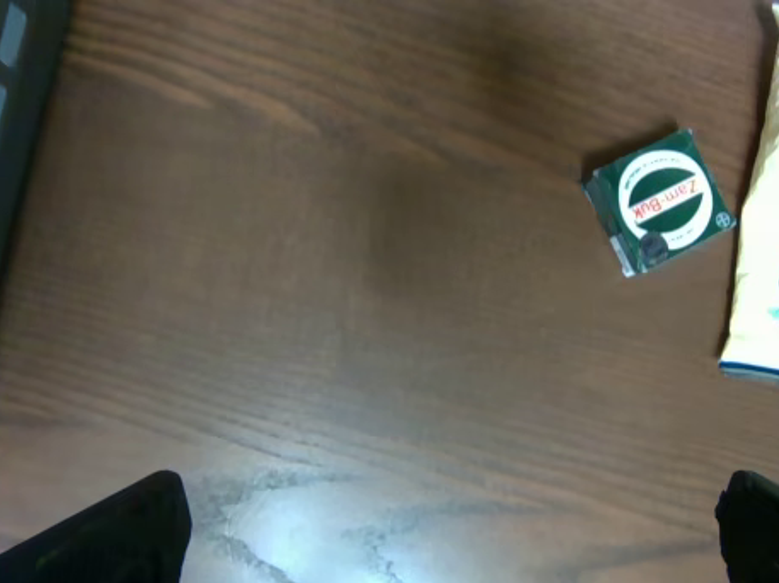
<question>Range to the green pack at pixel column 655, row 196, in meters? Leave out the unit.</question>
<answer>0.305</answer>
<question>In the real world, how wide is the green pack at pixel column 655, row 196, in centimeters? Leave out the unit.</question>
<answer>6.5</answer>
